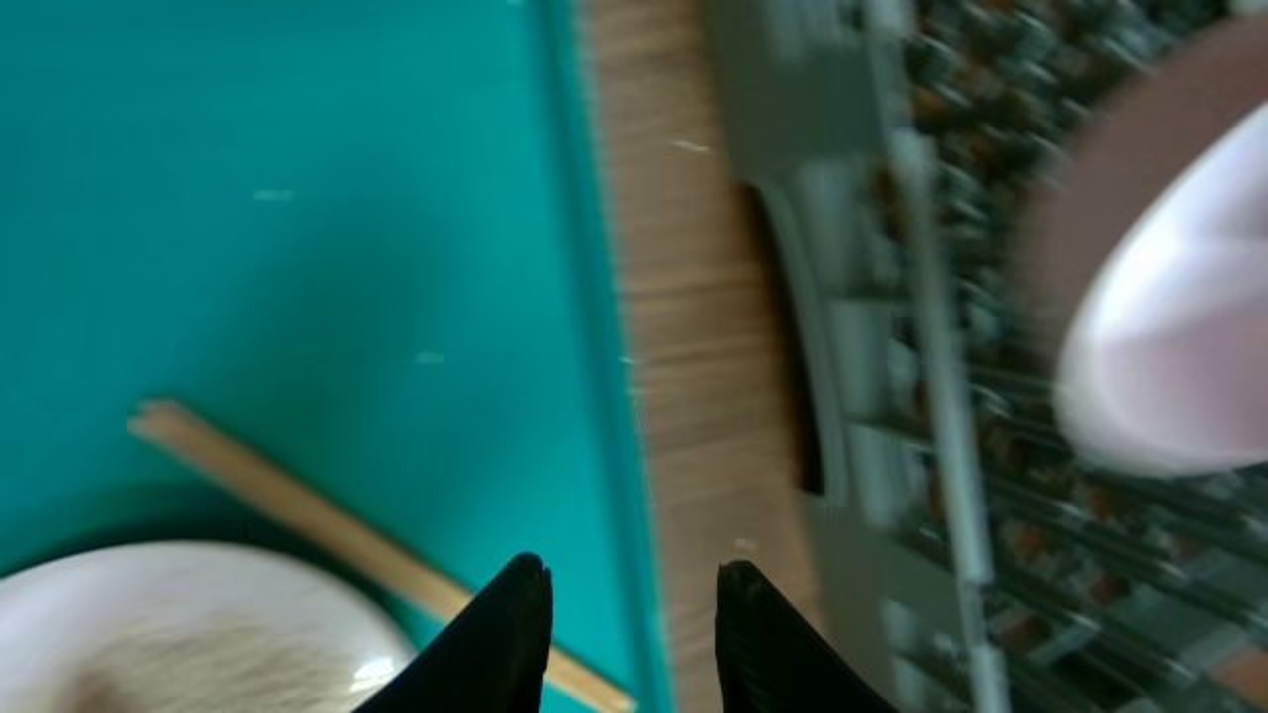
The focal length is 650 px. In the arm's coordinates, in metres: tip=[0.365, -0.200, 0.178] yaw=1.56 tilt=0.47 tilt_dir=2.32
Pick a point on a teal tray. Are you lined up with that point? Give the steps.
Teal tray: pixel (306, 246)
Going straight down, the gripper lands at: (481, 382)
Error right in the picture: about -0.062 m
Error up in the picture: about 0.053 m
Picture right, in the arm's axes = (cos(yaw), sin(yaw)) = (cos(1.56), sin(1.56)) = (0.011, 1.000)
Picture up, in the arm's axes = (-sin(yaw), cos(yaw)) = (-1.000, 0.011)
Move = error right * picture right + error up * picture up = -0.062 * (0.011, 1.000) + 0.053 * (-1.000, 0.011) = (-0.054, -0.061) m
Goal = tip + move = (0.365, -0.200) + (-0.054, -0.061) = (0.311, -0.261) m
Distance to move = sqrt((-0.054)^2 + (-0.061)^2) = 0.081 m
Lined up (within 0.02 m)? 0.081 >= 0.02, so no
